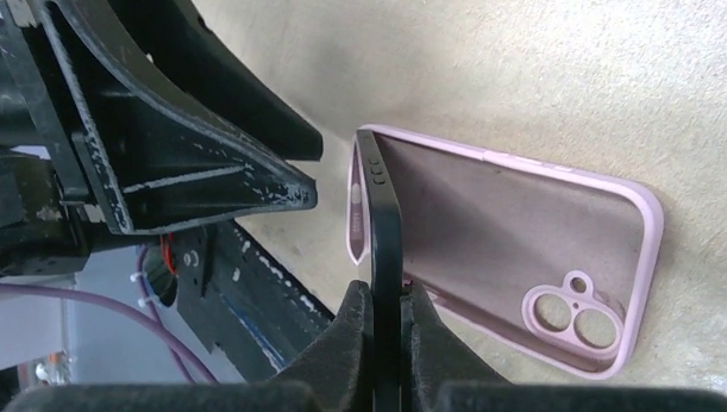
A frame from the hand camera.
Estimate, in the real 3D scene, the distance from point column 77, row 31 to the case at column 512, row 239. approximately 0.173 metres
Looking at this photo, would you say point column 382, row 136 is nearer to the camera than the case at column 512, row 239? (yes/no) no
Is point column 551, row 242 more in the foreground than point column 405, row 353? (yes/no) no
